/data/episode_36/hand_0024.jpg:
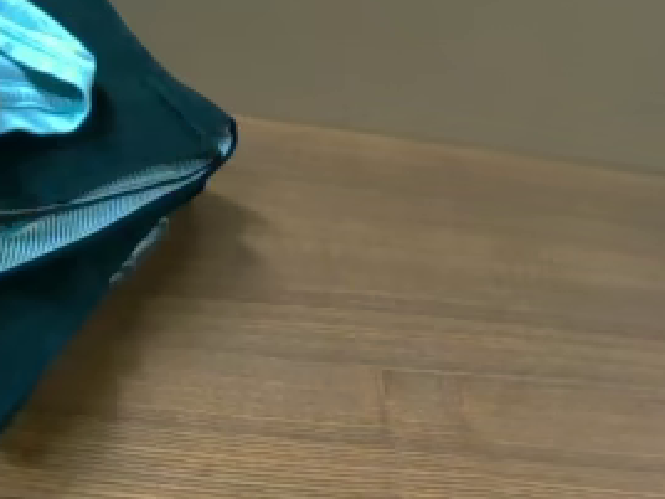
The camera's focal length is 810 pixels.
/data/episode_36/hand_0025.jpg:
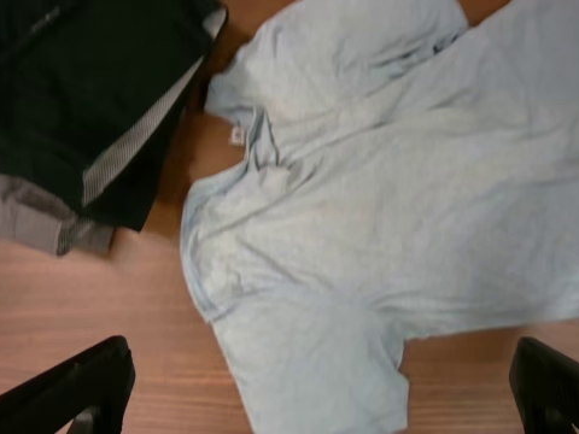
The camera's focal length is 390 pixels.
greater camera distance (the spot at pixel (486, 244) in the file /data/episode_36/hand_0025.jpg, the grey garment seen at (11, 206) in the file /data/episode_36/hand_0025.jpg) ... spot at pixel (486, 244) in the file /data/episode_36/hand_0025.jpg
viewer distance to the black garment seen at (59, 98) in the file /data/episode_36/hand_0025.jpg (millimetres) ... 325
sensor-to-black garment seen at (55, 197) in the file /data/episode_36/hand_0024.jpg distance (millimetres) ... 324
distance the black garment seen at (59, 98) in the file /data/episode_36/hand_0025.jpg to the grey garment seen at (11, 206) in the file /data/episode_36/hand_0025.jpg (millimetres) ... 101
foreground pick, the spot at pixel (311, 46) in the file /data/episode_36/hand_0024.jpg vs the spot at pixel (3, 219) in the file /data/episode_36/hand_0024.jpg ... spot at pixel (3, 219) in the file /data/episode_36/hand_0024.jpg
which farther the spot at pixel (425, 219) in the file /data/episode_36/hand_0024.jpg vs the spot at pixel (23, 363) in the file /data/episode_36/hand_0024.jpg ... spot at pixel (425, 219) in the file /data/episode_36/hand_0024.jpg
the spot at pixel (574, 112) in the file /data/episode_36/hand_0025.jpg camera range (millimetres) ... 463
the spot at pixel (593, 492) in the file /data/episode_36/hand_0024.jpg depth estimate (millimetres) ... 346
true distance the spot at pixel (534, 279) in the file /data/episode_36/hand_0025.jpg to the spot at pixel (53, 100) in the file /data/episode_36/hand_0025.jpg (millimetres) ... 514
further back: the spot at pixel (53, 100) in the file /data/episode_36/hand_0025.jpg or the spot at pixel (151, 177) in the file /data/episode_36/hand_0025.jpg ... spot at pixel (151, 177) in the file /data/episode_36/hand_0025.jpg
